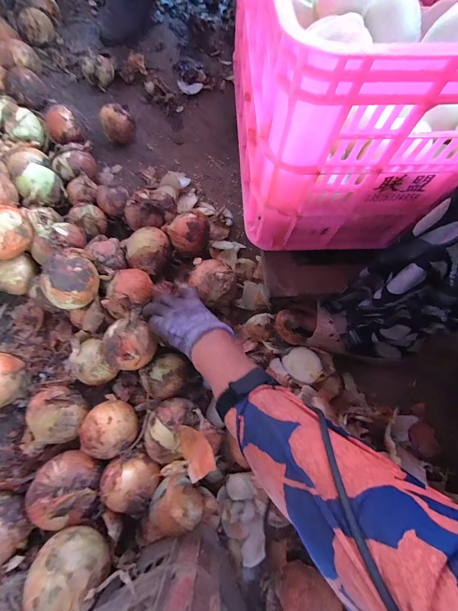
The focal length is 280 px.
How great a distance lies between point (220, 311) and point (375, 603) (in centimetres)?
40.1

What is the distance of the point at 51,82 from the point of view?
2.333 ft

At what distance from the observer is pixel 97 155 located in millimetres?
638

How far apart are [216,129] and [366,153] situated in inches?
20.27

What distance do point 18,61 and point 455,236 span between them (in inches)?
38.74

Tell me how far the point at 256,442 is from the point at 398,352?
358mm

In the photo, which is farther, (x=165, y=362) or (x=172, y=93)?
(x=172, y=93)

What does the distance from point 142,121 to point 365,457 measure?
799 millimetres

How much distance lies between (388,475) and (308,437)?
5.5 centimetres

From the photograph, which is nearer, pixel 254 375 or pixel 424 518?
pixel 424 518

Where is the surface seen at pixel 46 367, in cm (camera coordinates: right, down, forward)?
(-31.6, 10.3, 50.0)

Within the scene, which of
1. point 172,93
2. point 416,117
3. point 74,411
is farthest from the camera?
point 172,93

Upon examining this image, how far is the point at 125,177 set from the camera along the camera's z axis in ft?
2.069

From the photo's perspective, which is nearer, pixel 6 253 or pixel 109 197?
pixel 6 253

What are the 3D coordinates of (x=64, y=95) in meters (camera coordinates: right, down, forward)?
(-0.432, -0.552, 0.700)

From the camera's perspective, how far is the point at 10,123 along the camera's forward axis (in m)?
0.572

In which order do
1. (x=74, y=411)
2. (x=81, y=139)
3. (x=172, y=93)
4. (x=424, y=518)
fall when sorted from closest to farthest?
1. (x=424, y=518)
2. (x=74, y=411)
3. (x=81, y=139)
4. (x=172, y=93)

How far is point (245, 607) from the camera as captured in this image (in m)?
0.420

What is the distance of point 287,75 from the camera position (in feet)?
0.698

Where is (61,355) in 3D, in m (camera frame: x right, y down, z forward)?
(-0.293, 0.083, 0.504)

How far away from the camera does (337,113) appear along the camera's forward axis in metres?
0.223

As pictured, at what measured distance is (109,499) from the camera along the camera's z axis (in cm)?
40.0

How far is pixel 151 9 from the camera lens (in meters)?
0.791
